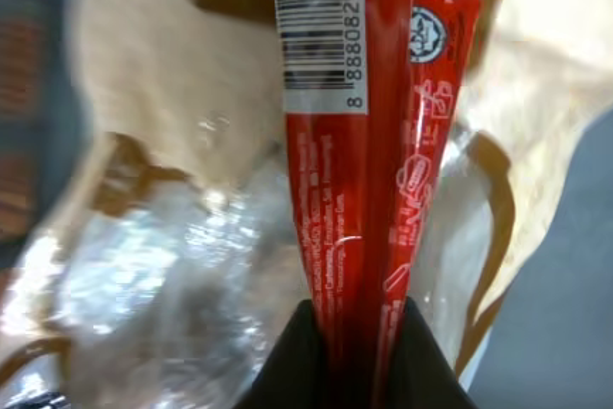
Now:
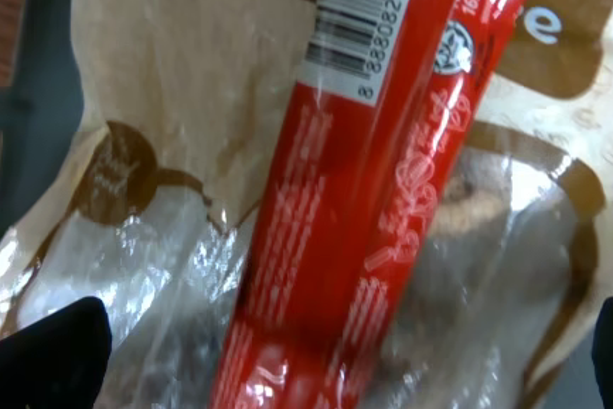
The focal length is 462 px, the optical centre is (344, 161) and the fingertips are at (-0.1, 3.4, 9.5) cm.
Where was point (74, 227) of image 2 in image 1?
[90, 223]
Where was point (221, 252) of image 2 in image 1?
[212, 230]
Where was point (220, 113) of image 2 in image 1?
[195, 118]
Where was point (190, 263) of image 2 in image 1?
[184, 243]
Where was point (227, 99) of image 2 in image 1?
[199, 106]
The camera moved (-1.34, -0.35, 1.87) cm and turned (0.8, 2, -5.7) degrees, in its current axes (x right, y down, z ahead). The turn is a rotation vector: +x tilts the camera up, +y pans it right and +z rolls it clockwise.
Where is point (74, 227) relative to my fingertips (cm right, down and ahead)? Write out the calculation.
Match in image 1: (90, 223)
Lens distortion: small
With the camera's turn undone = (90, 223) rotated by (-0.8, -2, 5.7) degrees = (63, 204)
Disparity in y = 204 - 227 = -23 px
Pixels from centre = 204 - 161 = 43 px
Depth = (focal length * move down - pixels from centre * move ahead) / disparity = (462 * (-0.35) - 43 * 1.87) / (-23) = (-161.7 - 80.41) / (-23) = -242.11 / (-23) = 10.5 cm
Right of the camera = (x - centre x) * depth / focal length = (74 - 344) * 10.5 / 462 = -6.1 cm
Down from the camera = (y - centre y) * depth / focal length = (227 - 161) * 10.5 / 462 = 1.5 cm
Offset = (right, down, depth) - fingertips = (-6.1, 1.5, 10.5) - (-0.1, 3.4, 9.5) = (-6.0, -1.9, 1.0) cm
Would closing now pinch that exact spot? no
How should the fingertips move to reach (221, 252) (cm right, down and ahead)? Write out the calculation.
Match in image 1: (212, 230)
Lens distortion: small
With the camera's turn undone = (212, 230) rotated by (-0.8, -2, 5.7) degrees = (187, 223)
Disparity in x = 187 - 221 = -34 px
Pixels from centre = 187 - 344 = -157 px
Depth = (focal length * move right - pixels from centre * move ahead) / disparity = (462 * (-1.34) - (-157) * 1.87) / (-34) = (-619.08 - (-293.59)) / (-34) = -325.49 / (-34) = 9.6 cm
Right of the camera = (x - centre x) * depth / focal length = (221 - 344) * 9.6 / 462 = -2.6 cm
Down from the camera = (y - centre y) * depth / focal length = (252 - 161) * 9.6 / 462 = 1.9 cm
Offset = (right, down, depth) - fingertips = (-2.6, 1.9, 9.6) - (-0.1, 3.4, 9.5) = (-2.5, -1.5, 0.1) cm
Would closing now pinch that exact spot? maybe
